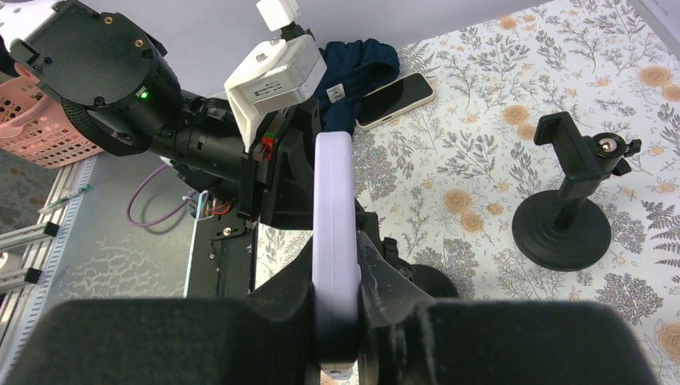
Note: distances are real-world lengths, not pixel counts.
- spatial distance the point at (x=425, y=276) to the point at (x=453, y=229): 84 mm
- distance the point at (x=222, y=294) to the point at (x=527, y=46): 685 mm
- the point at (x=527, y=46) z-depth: 620 mm
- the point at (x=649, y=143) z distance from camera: 476 mm
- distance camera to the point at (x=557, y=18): 629 mm
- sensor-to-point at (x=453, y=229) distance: 503 mm
